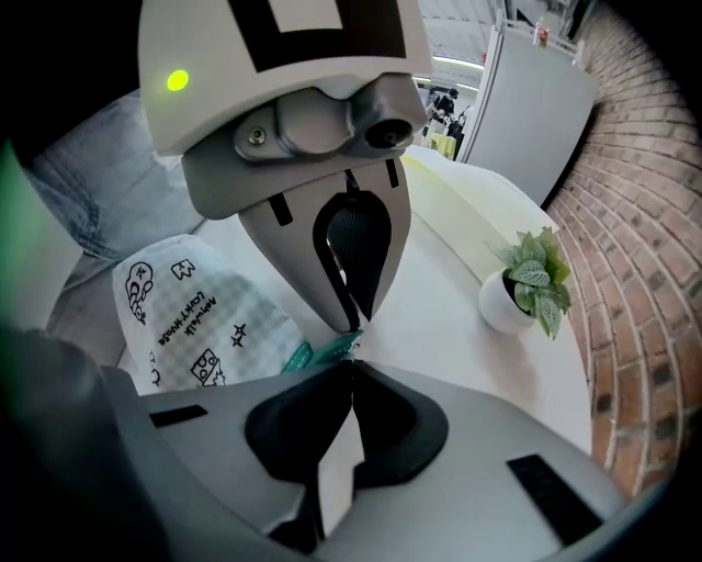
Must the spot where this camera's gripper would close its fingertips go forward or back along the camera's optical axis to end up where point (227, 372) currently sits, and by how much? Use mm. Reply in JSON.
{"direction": "back", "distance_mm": 21}

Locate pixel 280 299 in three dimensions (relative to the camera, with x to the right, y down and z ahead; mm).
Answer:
(-64, 17, 140)

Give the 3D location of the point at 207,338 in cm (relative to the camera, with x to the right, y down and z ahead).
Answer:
(-9.9, 4.1, 8.9)

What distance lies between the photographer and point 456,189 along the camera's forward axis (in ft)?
0.524

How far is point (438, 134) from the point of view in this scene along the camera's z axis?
6.961 feet

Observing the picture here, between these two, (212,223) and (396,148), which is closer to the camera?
(396,148)

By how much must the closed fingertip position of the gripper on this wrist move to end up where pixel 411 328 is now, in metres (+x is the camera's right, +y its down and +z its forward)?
(0.057, -0.012, 0.025)

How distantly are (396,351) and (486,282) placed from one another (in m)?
0.108

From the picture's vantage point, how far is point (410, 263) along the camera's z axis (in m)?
0.174

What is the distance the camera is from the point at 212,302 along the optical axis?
0.095m

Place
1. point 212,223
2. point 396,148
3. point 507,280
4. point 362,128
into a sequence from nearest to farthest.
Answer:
point 362,128
point 396,148
point 507,280
point 212,223

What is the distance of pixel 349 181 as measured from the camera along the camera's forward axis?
96mm

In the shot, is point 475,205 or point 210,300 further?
point 475,205

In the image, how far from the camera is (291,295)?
0.143 meters

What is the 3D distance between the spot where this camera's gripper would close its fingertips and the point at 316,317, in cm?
4.1

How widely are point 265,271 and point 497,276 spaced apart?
0.713 ft

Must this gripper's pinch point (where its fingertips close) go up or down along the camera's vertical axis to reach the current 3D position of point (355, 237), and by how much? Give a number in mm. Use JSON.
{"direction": "up", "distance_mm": 84}

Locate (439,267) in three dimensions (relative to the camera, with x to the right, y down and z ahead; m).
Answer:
(0.098, -0.014, 0.174)

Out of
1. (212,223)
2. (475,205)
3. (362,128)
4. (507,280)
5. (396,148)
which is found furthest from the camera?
(212,223)

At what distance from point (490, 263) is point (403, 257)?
94 millimetres

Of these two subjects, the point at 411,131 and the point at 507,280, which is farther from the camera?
the point at 507,280

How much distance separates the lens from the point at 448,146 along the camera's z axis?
215.0cm

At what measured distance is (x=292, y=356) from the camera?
101 millimetres

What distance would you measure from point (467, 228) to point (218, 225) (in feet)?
1.083

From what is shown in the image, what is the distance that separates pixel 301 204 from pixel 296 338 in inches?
3.47

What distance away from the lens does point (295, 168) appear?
73 mm

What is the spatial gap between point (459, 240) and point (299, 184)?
0.183 m
